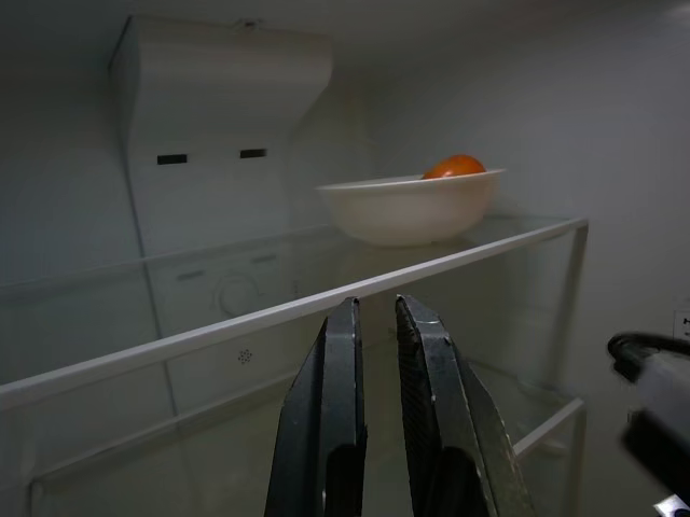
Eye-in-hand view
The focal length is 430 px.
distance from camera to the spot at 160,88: 0.311 m
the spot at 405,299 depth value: 0.100 m
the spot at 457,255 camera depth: 0.268 m
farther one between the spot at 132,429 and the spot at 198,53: the spot at 132,429
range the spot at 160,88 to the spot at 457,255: 0.242 m
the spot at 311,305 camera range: 0.219 m
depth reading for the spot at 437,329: 0.087 m
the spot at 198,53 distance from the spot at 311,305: 0.207 m
